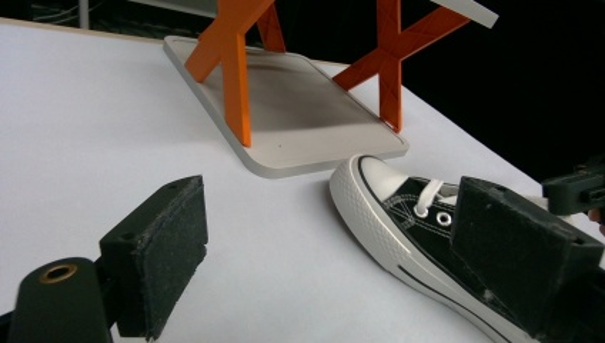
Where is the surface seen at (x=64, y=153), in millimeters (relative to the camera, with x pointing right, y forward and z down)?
(-159, 206, -12)

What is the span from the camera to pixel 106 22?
1914 mm

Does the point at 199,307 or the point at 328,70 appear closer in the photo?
the point at 199,307

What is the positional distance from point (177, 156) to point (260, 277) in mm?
119

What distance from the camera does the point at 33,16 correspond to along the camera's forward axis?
1570 millimetres

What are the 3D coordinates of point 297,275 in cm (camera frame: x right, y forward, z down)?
(-0.3, 20.1, 6.7)

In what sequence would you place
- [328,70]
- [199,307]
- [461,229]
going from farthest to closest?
[328,70] > [199,307] > [461,229]

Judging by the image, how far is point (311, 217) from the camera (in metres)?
0.247

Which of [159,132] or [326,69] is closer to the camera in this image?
[159,132]

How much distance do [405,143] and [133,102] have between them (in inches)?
12.38

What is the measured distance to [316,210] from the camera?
25.6cm

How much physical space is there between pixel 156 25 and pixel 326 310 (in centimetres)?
245.8

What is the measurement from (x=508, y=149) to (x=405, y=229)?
1.224m

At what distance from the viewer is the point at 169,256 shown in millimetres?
76

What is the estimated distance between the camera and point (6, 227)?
15.7cm

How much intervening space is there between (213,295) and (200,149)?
13.0 cm

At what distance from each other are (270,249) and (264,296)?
0.114 ft

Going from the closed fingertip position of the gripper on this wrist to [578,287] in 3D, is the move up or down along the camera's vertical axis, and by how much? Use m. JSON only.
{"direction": "down", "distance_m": 0.017}

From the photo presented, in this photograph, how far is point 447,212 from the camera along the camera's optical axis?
224 mm

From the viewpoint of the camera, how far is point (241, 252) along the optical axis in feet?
0.651

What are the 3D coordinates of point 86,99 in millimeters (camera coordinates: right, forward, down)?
(-180, 256, -60)

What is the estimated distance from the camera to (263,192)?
9.81 inches

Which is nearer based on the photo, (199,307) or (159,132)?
(199,307)

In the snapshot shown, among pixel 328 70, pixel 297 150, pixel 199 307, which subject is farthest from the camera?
pixel 328 70

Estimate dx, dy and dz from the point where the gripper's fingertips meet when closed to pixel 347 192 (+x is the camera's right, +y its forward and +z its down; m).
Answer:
(0.025, 0.123, 0.008)

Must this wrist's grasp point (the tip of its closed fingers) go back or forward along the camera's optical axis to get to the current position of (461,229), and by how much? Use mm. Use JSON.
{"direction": "back", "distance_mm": 21}

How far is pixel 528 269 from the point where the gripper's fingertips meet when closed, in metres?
0.062
